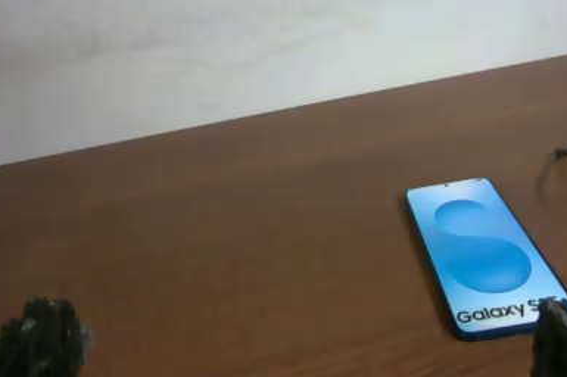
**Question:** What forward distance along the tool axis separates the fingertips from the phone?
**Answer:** 182 millimeters

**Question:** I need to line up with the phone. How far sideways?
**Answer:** right 121 millimeters

